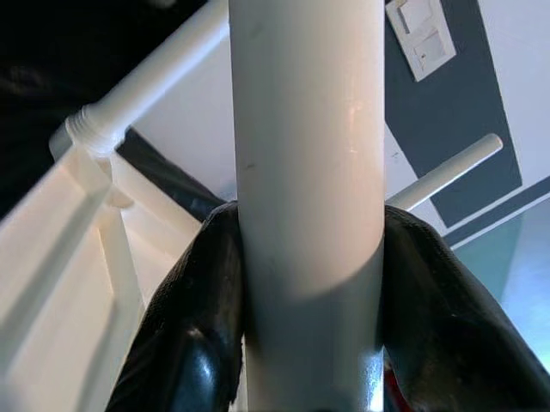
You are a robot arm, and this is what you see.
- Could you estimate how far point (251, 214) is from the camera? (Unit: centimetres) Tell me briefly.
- 7.3 cm.
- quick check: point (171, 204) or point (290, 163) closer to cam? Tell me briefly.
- Point (290, 163) sits closer.
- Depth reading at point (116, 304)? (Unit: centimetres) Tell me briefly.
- I'd say 33.0 cm.
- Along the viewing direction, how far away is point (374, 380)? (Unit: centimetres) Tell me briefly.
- 7.8 cm from the camera.
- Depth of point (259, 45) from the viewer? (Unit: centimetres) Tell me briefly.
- Maybe 6.7 cm.
